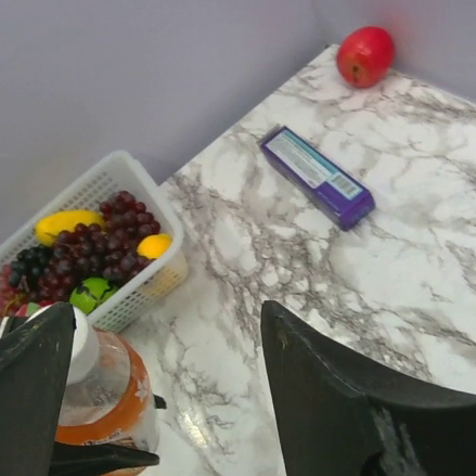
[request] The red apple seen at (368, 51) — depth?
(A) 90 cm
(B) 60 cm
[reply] B
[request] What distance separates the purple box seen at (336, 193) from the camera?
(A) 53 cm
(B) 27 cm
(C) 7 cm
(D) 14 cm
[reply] A
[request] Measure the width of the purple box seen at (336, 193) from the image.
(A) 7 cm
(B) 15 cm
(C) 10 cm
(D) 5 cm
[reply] D
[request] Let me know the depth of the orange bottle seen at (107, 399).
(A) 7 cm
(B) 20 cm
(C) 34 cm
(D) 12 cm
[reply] B
